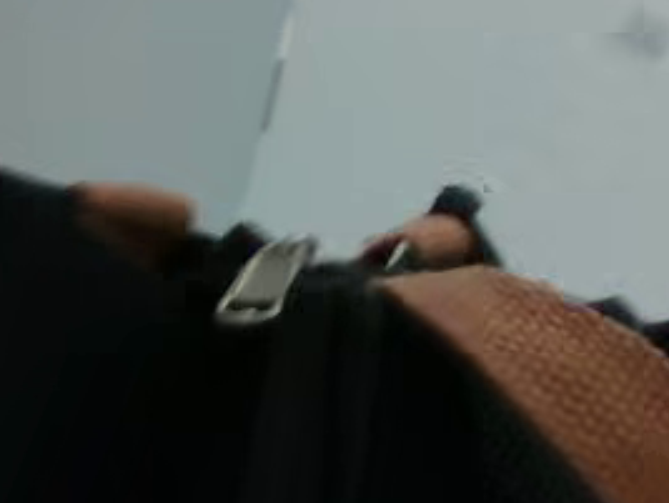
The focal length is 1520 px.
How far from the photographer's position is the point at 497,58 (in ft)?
3.035

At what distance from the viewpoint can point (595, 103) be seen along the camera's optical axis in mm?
918

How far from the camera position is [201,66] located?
0.864m

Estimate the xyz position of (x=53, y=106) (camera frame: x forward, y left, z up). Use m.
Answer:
(0.735, 0.136, 0.071)

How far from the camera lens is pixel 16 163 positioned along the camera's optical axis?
28.33 inches

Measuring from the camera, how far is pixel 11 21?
0.681 meters

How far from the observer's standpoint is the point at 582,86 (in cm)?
91.8

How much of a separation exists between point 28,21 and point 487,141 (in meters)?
0.332

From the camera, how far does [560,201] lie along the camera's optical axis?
927 millimetres

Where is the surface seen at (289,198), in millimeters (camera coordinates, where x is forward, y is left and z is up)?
(956, 28, 33)

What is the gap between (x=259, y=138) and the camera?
0.958m

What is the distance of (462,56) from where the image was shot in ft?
3.046

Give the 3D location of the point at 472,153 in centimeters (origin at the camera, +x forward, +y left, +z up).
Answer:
(93.3, -8.1, 5.8)

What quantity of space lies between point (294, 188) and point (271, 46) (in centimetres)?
8.9

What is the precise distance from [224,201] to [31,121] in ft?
0.777
